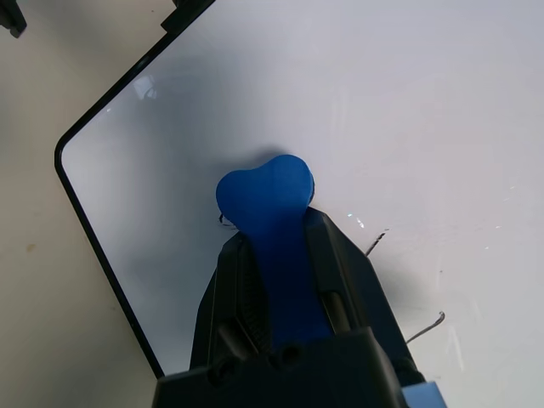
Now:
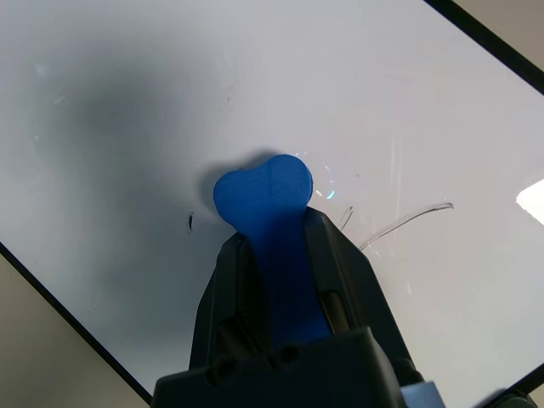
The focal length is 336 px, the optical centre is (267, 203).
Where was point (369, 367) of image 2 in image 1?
on the gripper
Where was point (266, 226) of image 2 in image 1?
moved
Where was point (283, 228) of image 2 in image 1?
moved
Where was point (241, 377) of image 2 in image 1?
on the gripper
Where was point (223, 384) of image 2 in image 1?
on the gripper
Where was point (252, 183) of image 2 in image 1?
moved
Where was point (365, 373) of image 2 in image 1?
on the gripper
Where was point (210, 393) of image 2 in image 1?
on the gripper
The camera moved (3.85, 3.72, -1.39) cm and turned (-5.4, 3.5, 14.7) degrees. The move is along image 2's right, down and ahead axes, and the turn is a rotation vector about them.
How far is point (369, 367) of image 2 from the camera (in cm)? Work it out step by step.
In image 1: it moves with the camera, so can't triangulate
Depth by eye ~ 5.7 cm
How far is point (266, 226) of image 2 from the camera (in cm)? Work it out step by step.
In image 1: it moved, so can't triangulate
Depth by eye ~ 11.9 cm
